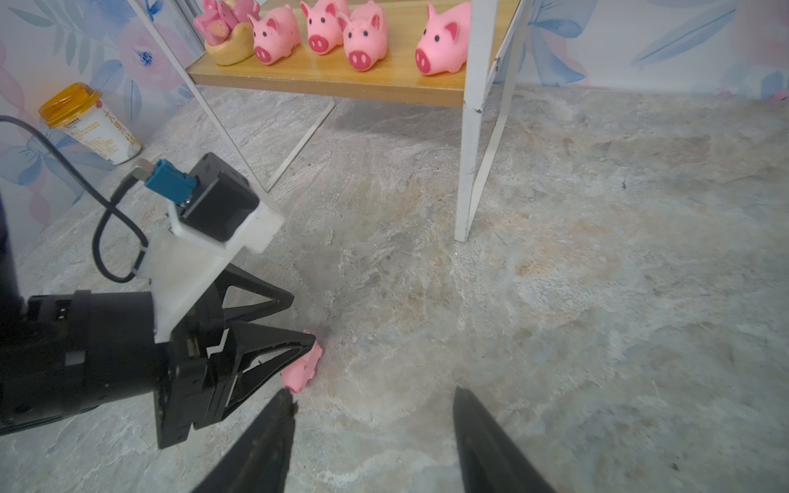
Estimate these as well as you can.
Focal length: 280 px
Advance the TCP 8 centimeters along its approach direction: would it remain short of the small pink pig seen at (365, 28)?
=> yes
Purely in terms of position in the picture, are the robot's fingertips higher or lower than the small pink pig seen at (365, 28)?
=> lower
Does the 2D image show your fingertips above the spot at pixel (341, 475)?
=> yes
